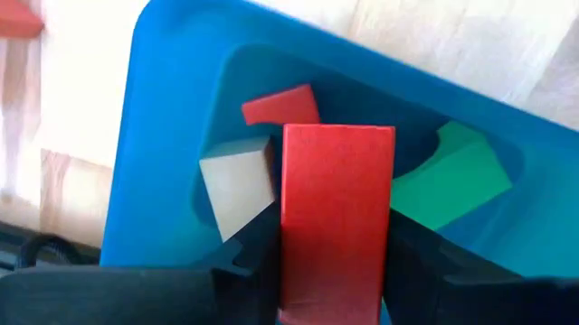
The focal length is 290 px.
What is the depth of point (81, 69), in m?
0.146
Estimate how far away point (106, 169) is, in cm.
16.5
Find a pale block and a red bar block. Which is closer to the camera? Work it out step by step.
Pale block: at (237, 184), depth ≈ 12.8 cm
Red bar block: at (336, 208), depth ≈ 8.0 cm
Comparison: 8.0 < 12.8
Closer to the camera: red bar block
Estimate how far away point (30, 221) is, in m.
0.179
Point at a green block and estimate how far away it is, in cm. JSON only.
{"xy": [449, 181], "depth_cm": 13.7}
